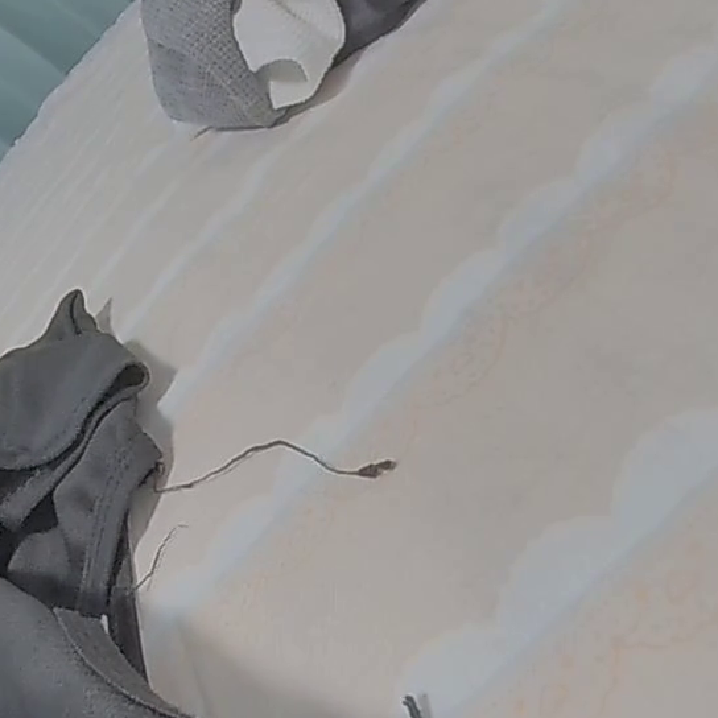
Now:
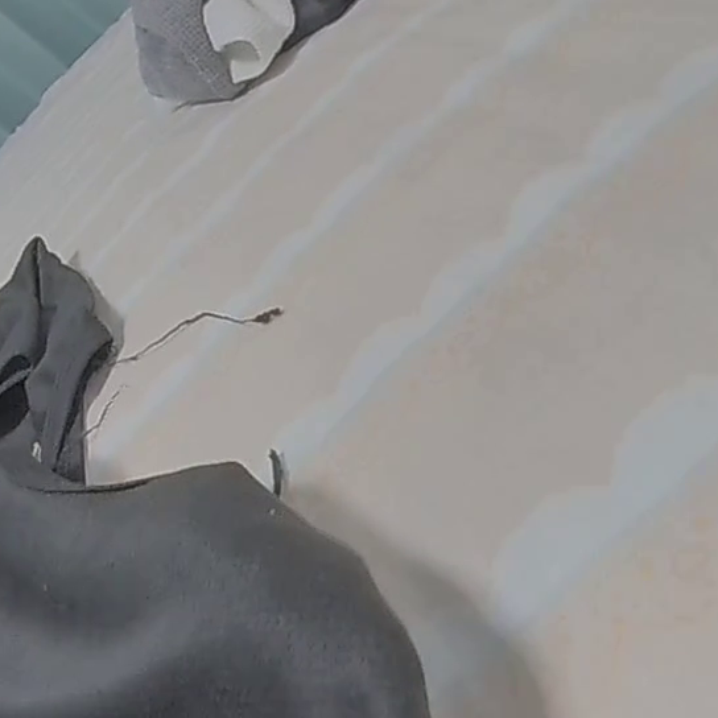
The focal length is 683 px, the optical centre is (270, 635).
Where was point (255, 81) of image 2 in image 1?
[300, 106]
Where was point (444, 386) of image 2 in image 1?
[656, 644]
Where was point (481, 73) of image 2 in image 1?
[627, 128]
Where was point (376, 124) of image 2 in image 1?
[486, 187]
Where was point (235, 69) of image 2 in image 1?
[275, 92]
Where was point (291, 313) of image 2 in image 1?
[406, 466]
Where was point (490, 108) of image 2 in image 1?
[654, 185]
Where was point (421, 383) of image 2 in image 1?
[622, 632]
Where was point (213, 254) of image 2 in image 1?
[278, 348]
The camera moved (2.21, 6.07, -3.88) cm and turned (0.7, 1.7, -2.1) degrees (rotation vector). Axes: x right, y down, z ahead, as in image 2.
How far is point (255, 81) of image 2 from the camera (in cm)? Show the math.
Match in image 1: (300, 106)
Lens distortion: too large to triangulate
Estimated depth ~ 29.8 cm
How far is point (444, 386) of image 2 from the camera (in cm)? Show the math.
Match in image 1: (656, 644)
Lens distortion: too large to triangulate
Estimated depth ~ 14.5 cm
